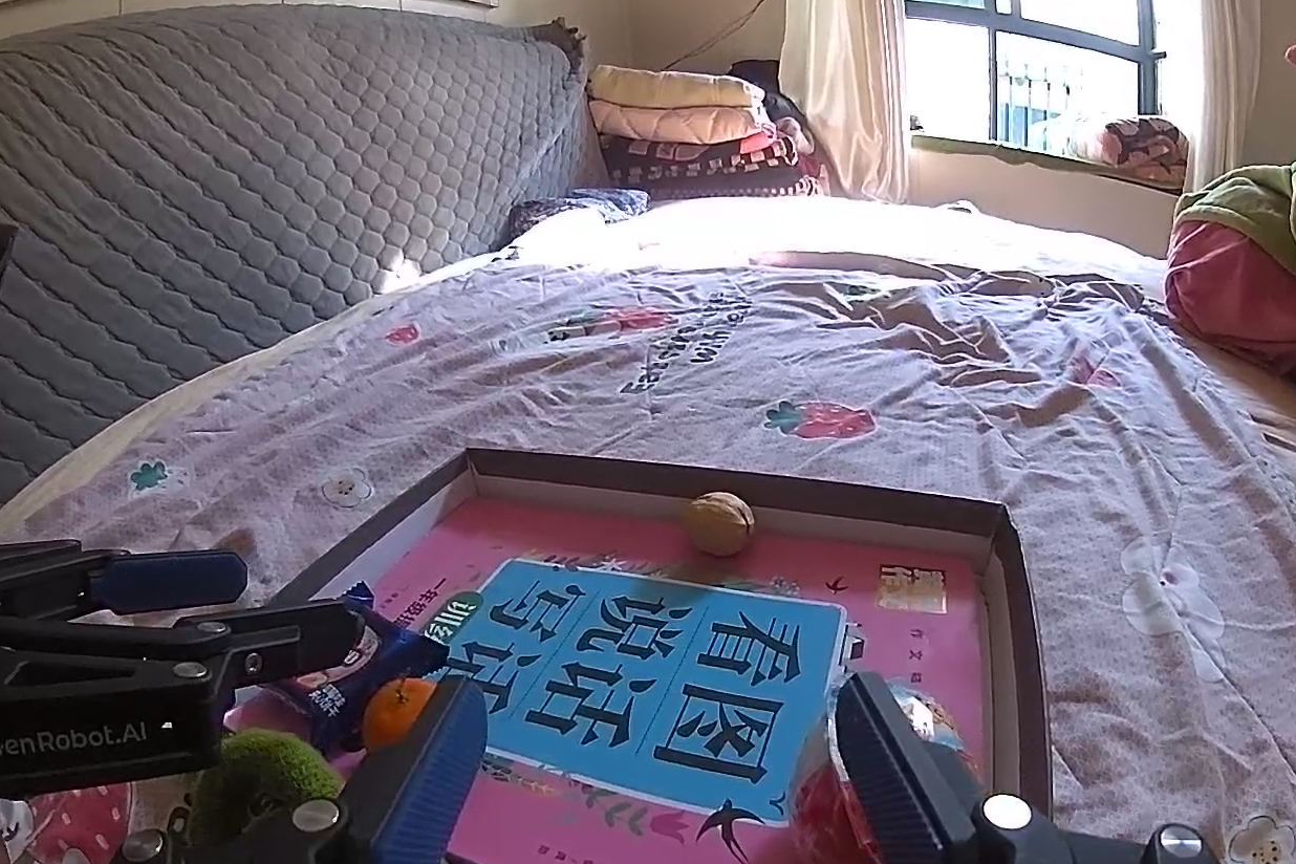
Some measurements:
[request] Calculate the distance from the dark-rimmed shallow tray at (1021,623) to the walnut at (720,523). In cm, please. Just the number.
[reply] 14.3
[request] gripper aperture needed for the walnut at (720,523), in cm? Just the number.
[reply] 3.3
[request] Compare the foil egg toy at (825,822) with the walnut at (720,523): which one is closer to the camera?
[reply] foil egg toy
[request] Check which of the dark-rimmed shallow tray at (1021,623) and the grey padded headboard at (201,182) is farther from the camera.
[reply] grey padded headboard
